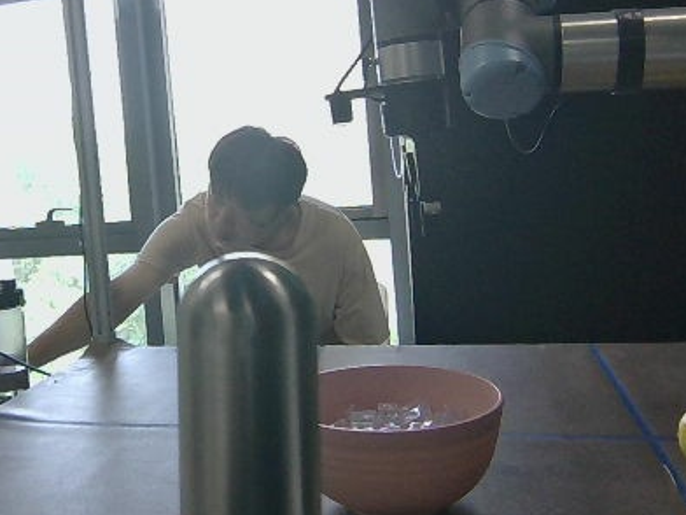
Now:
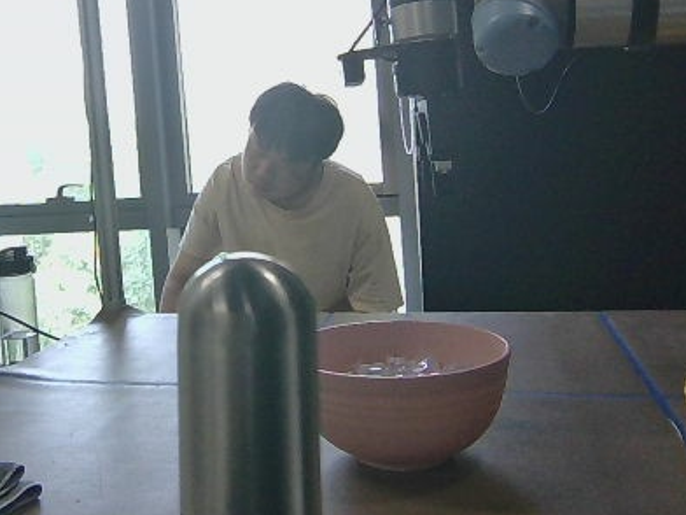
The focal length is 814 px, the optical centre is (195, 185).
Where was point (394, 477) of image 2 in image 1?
out of view
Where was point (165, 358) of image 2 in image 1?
[155, 396]
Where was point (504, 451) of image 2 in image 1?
[498, 500]
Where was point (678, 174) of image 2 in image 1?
[665, 199]
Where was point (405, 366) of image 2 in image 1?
[397, 414]
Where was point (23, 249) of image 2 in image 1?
[12, 281]
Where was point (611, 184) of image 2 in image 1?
[600, 210]
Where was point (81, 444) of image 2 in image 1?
[70, 493]
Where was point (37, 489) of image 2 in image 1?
out of view
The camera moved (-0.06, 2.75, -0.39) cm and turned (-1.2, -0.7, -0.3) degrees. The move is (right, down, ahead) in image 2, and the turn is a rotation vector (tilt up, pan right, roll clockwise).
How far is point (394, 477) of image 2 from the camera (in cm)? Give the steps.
Match in image 1: out of view, so can't triangulate
Estimated depth ≈ 68.3 cm
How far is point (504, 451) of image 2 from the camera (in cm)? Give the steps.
Match in image 1: (498, 500)
Lens distortion: small
With the camera's turn undone = (498, 500) rotated by (1.2, 0.7, 0.3) degrees = (505, 484)
Shift in y = 484 - 451 = 33 px
Pixels from centre = 484 - 185 = 299 px
Depth = (focal length × move down - pixels from centre × move ahead) / shift = (814 × 2.75 - 299 × (-0.39)) / 33 = (2238.5 - (-116.61)) / 33 = 2355.11 / 33 = 71.4 cm
